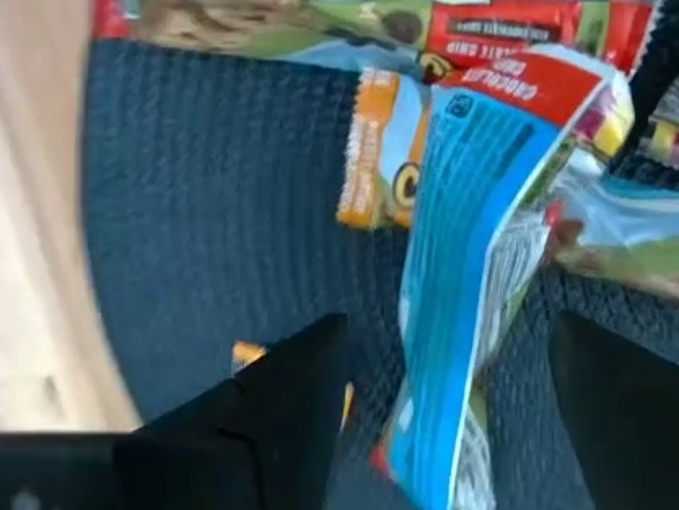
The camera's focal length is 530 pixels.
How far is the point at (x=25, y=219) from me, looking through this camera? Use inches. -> 6.8 in
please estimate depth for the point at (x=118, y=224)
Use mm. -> 164 mm
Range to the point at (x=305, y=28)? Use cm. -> 11.9 cm
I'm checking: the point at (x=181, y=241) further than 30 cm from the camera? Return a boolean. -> false
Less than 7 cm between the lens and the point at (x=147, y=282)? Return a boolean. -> false
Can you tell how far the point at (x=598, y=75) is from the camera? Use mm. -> 95 mm
